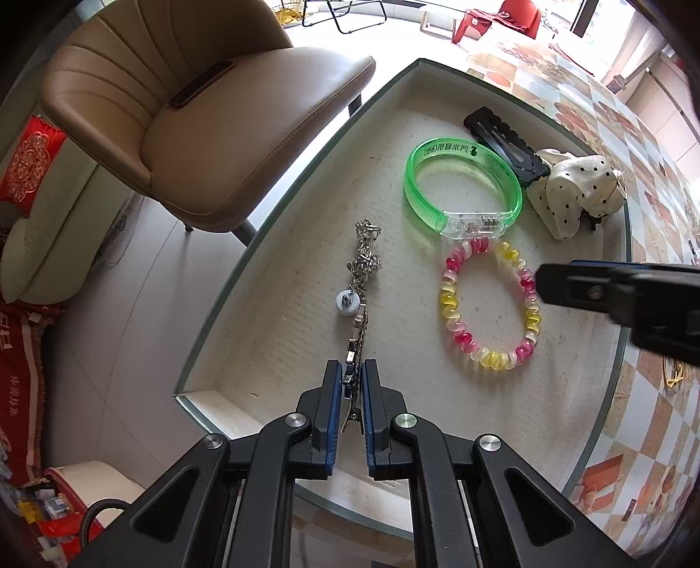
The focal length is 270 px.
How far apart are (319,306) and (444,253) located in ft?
0.251

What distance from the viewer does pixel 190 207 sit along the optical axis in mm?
320

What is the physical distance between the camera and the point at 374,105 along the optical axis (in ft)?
0.475

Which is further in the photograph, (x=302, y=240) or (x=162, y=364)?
(x=162, y=364)

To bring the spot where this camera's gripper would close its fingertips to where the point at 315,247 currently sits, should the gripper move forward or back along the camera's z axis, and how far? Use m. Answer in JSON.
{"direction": "forward", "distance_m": 0.021}

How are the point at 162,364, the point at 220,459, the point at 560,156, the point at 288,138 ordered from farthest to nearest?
1. the point at 162,364
2. the point at 288,138
3. the point at 560,156
4. the point at 220,459

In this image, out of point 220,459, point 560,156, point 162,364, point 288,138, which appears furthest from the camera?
point 162,364

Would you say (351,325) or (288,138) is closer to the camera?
(351,325)

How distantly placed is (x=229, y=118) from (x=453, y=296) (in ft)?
1.495

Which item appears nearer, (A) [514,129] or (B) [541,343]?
(B) [541,343]

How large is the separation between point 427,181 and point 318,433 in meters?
0.155

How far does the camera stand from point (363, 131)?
15.1 centimetres

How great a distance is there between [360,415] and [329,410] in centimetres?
4.8

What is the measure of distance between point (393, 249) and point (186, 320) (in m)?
0.827

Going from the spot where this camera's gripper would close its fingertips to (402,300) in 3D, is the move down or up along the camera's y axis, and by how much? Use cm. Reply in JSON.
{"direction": "up", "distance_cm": 3.4}

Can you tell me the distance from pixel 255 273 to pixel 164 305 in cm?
87.4

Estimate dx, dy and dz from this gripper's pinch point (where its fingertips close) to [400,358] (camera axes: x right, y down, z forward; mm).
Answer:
(25, -3, 6)

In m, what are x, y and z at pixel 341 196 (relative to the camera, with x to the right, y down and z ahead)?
(-0.007, -0.063, 0.157)

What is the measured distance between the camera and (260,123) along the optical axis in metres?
0.340

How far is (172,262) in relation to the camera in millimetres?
793

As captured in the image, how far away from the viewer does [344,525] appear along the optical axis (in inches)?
4.64

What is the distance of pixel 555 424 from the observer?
4.85 inches

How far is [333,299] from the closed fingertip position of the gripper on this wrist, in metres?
0.039

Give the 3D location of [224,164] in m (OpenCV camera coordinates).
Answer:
(-0.186, -0.196, 0.325)

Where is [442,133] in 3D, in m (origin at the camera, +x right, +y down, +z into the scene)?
(0.068, -0.126, 0.169)

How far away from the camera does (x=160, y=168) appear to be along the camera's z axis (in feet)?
1.127

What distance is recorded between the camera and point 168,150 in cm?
35.0
